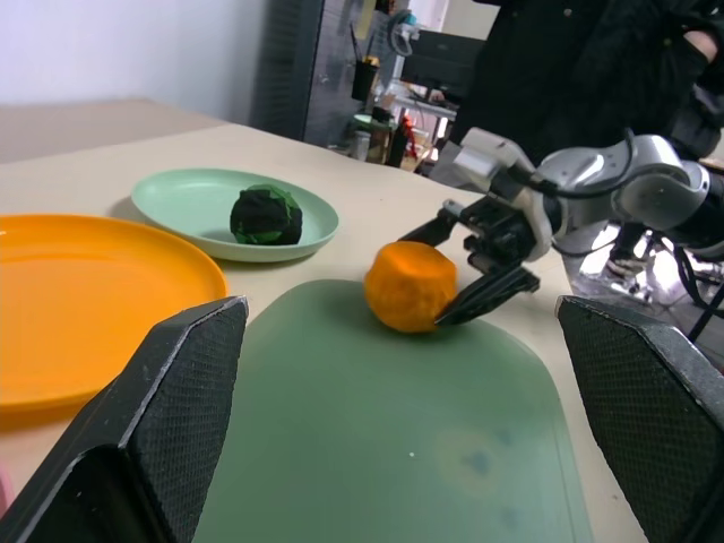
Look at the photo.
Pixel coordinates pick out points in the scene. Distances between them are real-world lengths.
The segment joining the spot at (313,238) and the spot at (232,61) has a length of 868 mm.
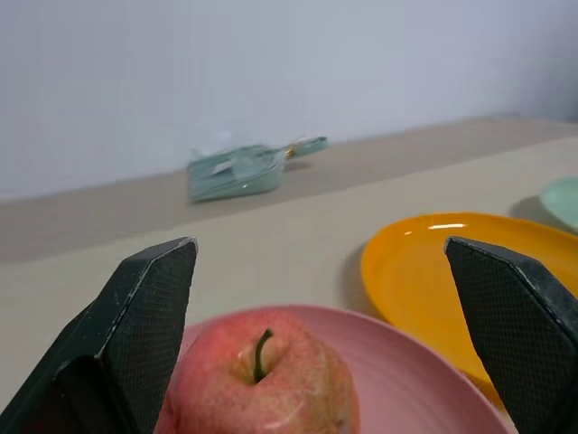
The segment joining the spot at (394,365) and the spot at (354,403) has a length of 59 mm.
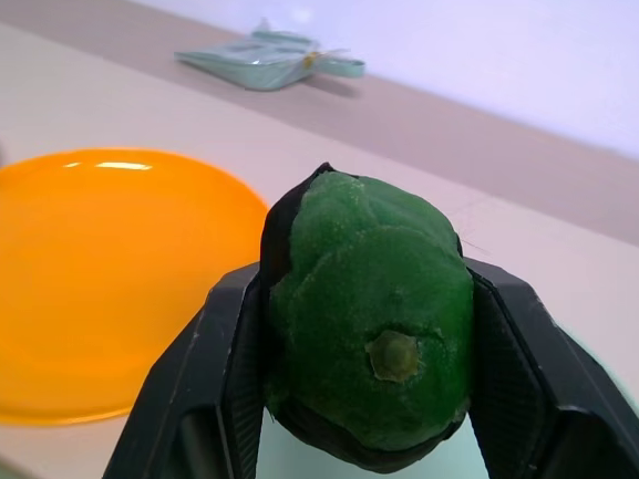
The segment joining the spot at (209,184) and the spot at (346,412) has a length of 259 mm.
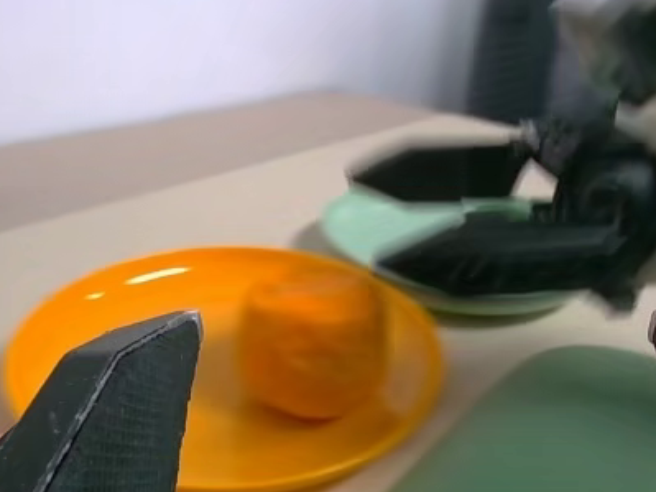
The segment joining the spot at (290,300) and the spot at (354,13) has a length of 765 mm.
